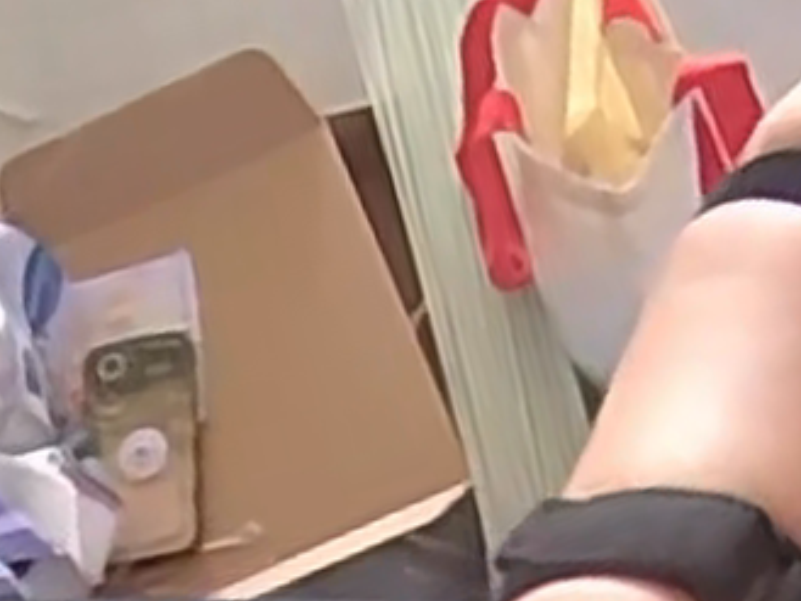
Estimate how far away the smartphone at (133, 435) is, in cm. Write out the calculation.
Edge pixels: (136, 335), (152, 564)
True size across the line of sight ≈ 15.2 cm
Size in pixels = √((152 - 136)² + (564 - 335)²) = 230 px
Focal length ≈ 1810 px
Depth = focal length · true size / size in pixels = 1810 · 15.2 / 230 = 119.6 cm
